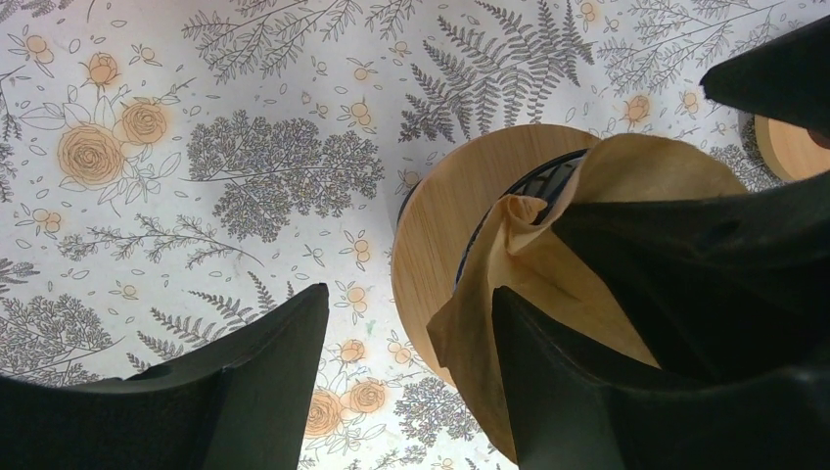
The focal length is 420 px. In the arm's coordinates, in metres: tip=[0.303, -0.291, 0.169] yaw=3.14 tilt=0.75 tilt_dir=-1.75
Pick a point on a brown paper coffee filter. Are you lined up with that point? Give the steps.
Brown paper coffee filter: at (638, 166)
Spot straight below the gripper: (402, 278)
Error right in the picture ≈ 0.067 m
Error up in the picture ≈ 0.043 m
Picture right, in the arm's axes = (cos(yaw), sin(yaw)) = (cos(3.14), sin(3.14)) = (-1.000, 0.002)
Picture up, in the arm's axes = (-sin(yaw), cos(yaw)) = (-0.002, -1.000)
Move = error right * picture right + error up * picture up = 0.067 * (-1.000, 0.002) + 0.043 * (-0.002, -1.000) = (-0.067, -0.043) m
Goal = tip + move = (0.303, -0.291) + (-0.067, -0.043) = (0.236, -0.334) m
Length of the move = sqrt((-0.067)^2 + (-0.043)^2) = 0.080 m
Lined up (within 0.02 m)? 0.080 >= 0.02, so no
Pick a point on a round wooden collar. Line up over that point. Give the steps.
Round wooden collar: at (477, 171)
Spot straight below the gripper: (402, 278)
Error right in the picture ≈ 0.029 m
Error up in the picture ≈ 0.042 m
Picture right, in the arm's axes = (cos(yaw), sin(yaw)) = (cos(3.14), sin(3.14)) = (-1.000, 0.002)
Picture up, in the arm's axes = (-sin(yaw), cos(yaw)) = (-0.002, -1.000)
Move = error right * picture right + error up * picture up = 0.029 * (-1.000, 0.002) + 0.042 * (-0.002, -1.000) = (-0.029, -0.042) m
Goal = tip + move = (0.303, -0.291) + (-0.029, -0.042) = (0.274, -0.333) m
Length of the move = sqrt((-0.029)^2 + (-0.042)^2) = 0.051 m
Lined up to begin with (within 0.02 m)? 0.051 >= 0.02, so no
